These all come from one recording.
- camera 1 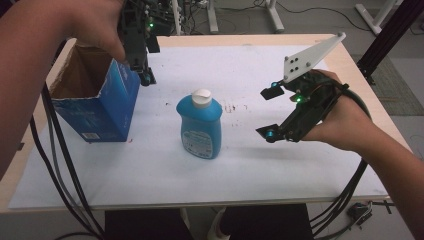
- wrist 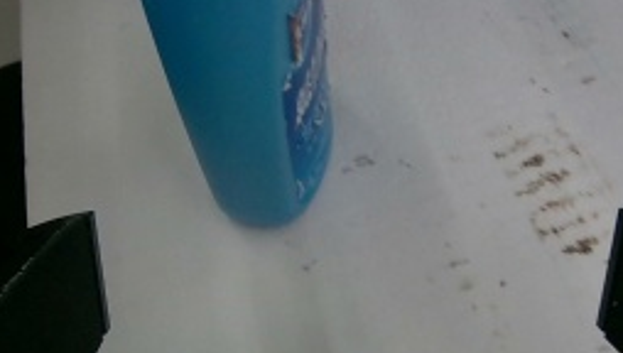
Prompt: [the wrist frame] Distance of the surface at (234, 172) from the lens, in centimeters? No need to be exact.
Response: 20 cm.

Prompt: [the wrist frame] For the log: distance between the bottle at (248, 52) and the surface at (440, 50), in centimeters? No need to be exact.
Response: 16 cm.

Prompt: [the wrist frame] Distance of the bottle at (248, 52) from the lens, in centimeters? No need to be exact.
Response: 16 cm.

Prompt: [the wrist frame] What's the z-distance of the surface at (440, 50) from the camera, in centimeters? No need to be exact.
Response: 29 cm.

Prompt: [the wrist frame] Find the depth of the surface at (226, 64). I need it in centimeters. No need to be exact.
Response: 16 cm.

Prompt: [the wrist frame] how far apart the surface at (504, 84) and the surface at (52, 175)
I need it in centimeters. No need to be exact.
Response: 24 cm.

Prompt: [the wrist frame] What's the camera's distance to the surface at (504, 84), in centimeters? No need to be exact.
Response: 28 cm.

